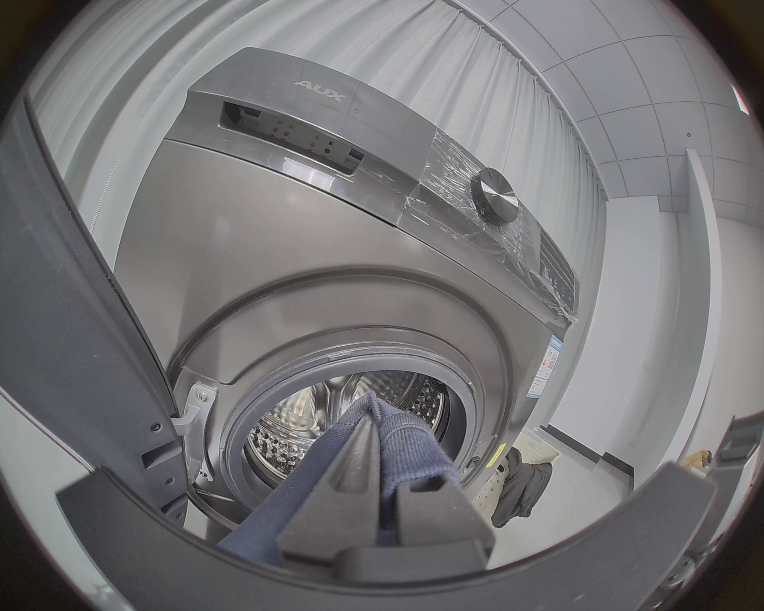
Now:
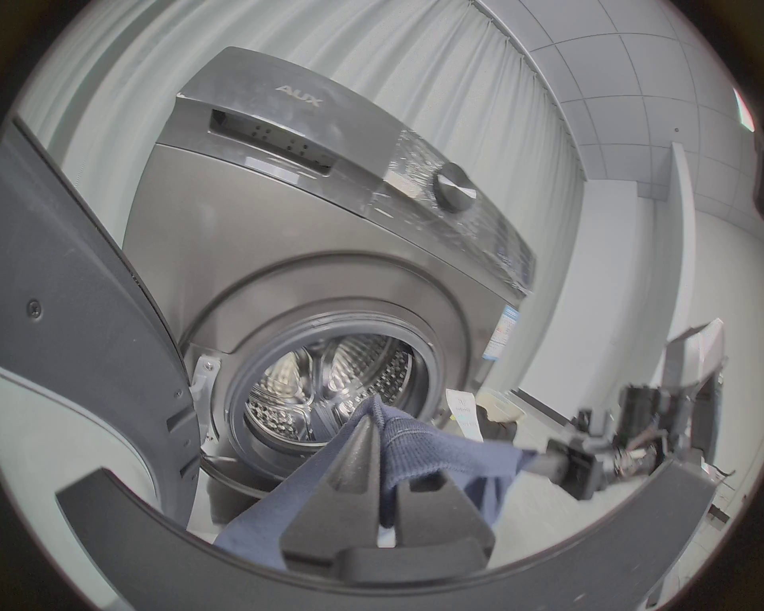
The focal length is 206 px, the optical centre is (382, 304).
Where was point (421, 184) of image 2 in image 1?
[460, 190]
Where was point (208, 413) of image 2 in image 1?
[201, 448]
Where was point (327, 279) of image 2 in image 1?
[350, 301]
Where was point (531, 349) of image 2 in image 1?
[562, 382]
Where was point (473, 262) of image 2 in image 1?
[518, 284]
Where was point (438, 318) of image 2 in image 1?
[479, 350]
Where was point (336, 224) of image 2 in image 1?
[363, 234]
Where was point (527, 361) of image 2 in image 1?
[559, 395]
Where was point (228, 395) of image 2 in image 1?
[225, 431]
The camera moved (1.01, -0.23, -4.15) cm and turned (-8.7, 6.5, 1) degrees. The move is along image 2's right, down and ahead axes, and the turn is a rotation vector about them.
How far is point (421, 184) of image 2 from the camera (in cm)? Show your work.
In image 1: (460, 190)
Lens distortion: too large to triangulate
Depth ≈ 20.3 cm
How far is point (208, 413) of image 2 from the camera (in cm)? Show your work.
In image 1: (201, 448)
Lens distortion: too large to triangulate
Depth ≈ 18.3 cm
